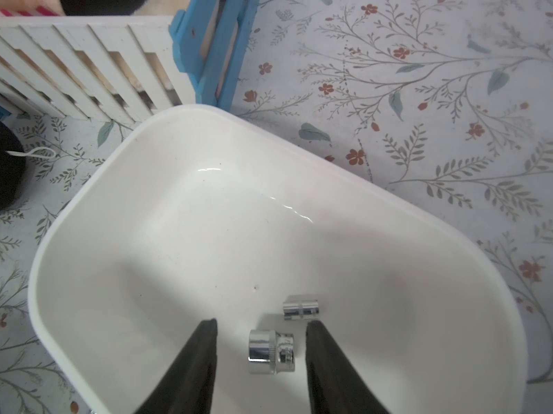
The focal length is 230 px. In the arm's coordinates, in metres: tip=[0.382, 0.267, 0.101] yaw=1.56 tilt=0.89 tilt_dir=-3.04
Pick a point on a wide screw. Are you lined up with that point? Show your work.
Wide screw: at (272, 352)
Where the gripper would land if lowered vertically: (275, 325)
Offset right in the image ≈ -0.003 m
Offset up in the image ≈ -0.015 m
Image right, in the arm's axes = (cos(yaw), sin(yaw)) = (cos(1.56), sin(1.56)) = (0.011, 1.000)
Image up, in the arm's axes = (-sin(yaw), cos(yaw)) = (-1.000, 0.011)
Move = offset right × image right + offset up × image up = -0.003 × (0.011, 1.000) + (-0.015) × (-1.000, 0.011) = (0.015, -0.003) m
Target = tip + move = (0.382, 0.267) + (0.015, -0.003) = (0.397, 0.264) m
Length of the move = √(0.015² + (-0.003)²) = 0.015 m
Lined up (within 0.02 m)? 0.015 < 0.02, so yes
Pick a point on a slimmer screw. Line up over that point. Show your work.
Slimmer screw: at (301, 307)
Where the gripper would land if lowered vertically: (275, 325)
Offset right in the image ≈ 0.019 m
Offset up in the image ≈ 0.011 m
Image right, in the arm's axes = (cos(yaw), sin(yaw)) = (cos(1.56), sin(1.56)) = (0.011, 1.000)
Image up, in the arm's axes = (-sin(yaw), cos(yaw)) = (-1.000, 0.011)
Move = offset right × image right + offset up × image up = 0.019 × (0.011, 1.000) + 0.011 × (-1.000, 0.011) = (-0.011, 0.019) m
Target = tip + move = (0.382, 0.267) + (-0.011, 0.019) = (0.371, 0.286) m
Length of the move = √((-0.011)² + 0.019²) = 0.022 m
Lined up before moving (within 0.02 m)? 0.022 ≥ 0.02, so no
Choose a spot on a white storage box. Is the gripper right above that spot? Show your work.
White storage box: at (38, 287)
Where the gripper would land if lowered vertically: (275, 325)
Offset right in the image ≈ -0.138 m
Offset up in the image ≈ 0.021 m
Image right, in the arm's axes = (cos(yaw), sin(yaw)) = (cos(1.56), sin(1.56)) = (0.011, 1.000)
Image up, in the arm's axes = (-sin(yaw), cos(yaw)) = (-1.000, 0.011)
Move = offset right × image right + offset up × image up = -0.138 × (0.011, 1.000) + 0.021 × (-1.000, 0.011) = (-0.023, -0.138) m
Target = tip + move = (0.382, 0.267) + (-0.023, -0.138) = (0.359, 0.129) m
Length of the move = √((-0.023)² + (-0.138)²) = 0.140 m
Lined up (within 0.02 m)? 0.140 ≥ 0.02, so no
